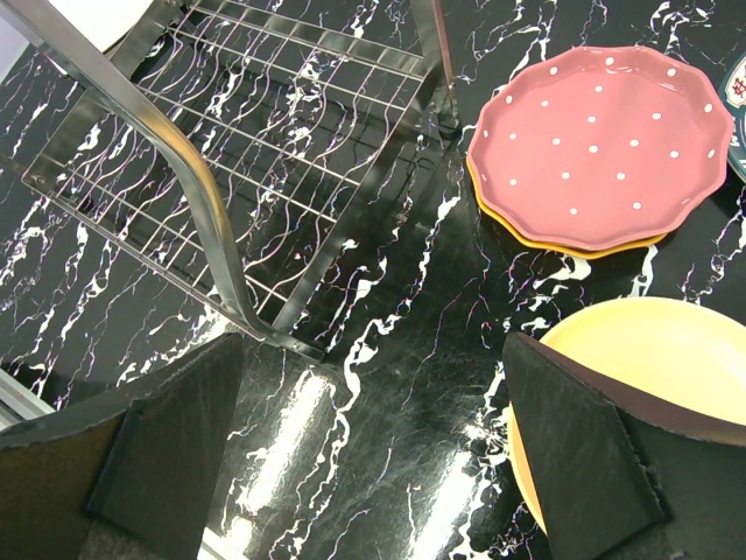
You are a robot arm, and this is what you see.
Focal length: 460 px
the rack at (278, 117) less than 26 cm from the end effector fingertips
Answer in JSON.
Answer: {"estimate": false}
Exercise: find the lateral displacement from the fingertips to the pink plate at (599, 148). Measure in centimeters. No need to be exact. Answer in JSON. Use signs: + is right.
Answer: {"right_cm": 19}
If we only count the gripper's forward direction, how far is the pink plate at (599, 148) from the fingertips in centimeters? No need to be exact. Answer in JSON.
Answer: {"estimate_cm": 25}
